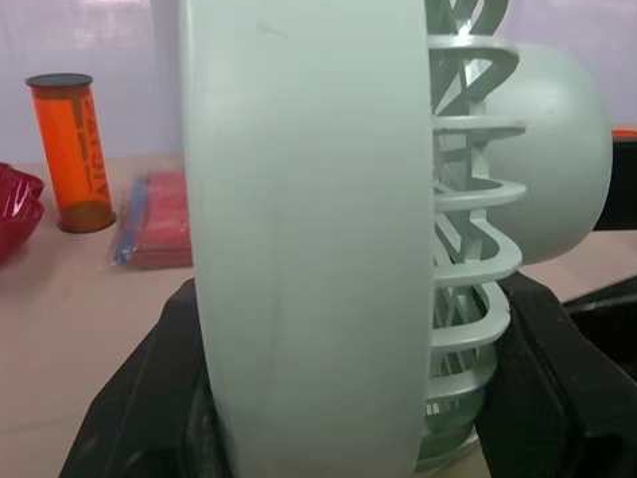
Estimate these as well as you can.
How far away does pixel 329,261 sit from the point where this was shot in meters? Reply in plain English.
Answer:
That's 0.057m.
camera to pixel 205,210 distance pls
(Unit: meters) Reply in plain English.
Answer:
That's 0.057m.
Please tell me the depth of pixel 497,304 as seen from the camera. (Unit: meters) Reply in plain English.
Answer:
Close to 0.071m.
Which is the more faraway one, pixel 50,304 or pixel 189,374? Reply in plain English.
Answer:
Pixel 50,304, by depth.
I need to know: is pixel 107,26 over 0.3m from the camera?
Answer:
yep
